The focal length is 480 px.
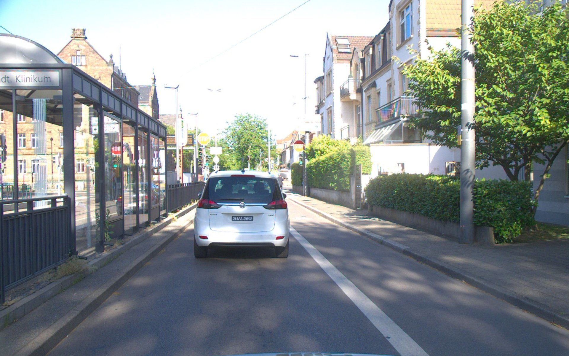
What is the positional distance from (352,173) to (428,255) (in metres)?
12.7

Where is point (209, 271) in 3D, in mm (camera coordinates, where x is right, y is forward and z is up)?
(-1285, 7731, -1486)

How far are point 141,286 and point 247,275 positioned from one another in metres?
1.62

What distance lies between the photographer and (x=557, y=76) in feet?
31.6

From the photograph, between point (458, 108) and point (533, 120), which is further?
point (458, 108)

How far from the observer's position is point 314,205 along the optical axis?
2387cm

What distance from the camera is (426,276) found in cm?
746

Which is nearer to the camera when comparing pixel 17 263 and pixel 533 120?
pixel 17 263

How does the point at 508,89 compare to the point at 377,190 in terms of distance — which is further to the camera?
the point at 377,190

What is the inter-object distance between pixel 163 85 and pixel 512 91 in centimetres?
1687

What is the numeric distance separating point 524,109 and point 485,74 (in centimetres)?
109

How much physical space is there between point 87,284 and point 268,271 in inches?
113

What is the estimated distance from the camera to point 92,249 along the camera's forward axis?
8.35 meters

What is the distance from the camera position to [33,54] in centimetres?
657

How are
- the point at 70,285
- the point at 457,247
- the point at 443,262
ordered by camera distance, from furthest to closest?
1. the point at 457,247
2. the point at 443,262
3. the point at 70,285

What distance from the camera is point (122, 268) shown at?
735 cm

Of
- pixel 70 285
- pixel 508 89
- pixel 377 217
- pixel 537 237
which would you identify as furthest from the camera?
pixel 377 217

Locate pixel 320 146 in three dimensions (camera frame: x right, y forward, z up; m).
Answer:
(2.11, 32.10, 1.85)

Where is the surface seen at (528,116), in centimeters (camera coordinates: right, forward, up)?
(498, 997, 117)

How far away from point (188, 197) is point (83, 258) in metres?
13.9

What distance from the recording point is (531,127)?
1008cm

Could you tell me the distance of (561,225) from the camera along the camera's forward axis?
42.8ft

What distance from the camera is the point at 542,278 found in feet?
21.9
